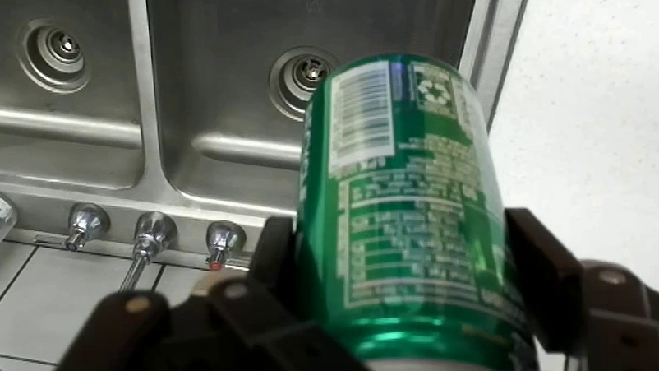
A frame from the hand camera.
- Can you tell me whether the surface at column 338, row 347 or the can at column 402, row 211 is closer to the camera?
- The surface at column 338, row 347 is closer to the camera.
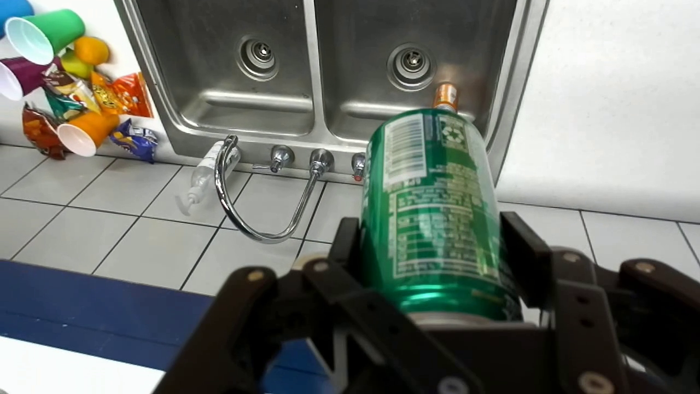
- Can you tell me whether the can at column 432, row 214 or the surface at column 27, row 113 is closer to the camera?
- The can at column 432, row 214 is closer to the camera.
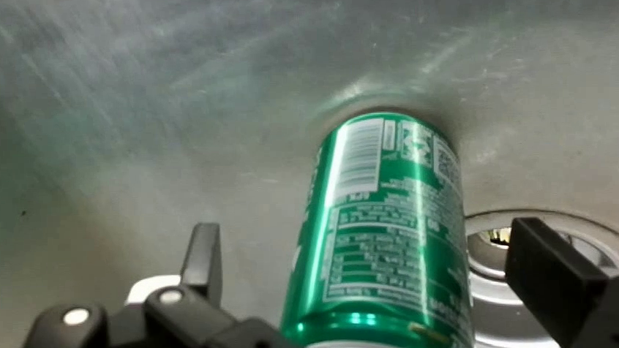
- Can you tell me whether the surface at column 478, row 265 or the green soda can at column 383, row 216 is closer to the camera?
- The green soda can at column 383, row 216 is closer to the camera.
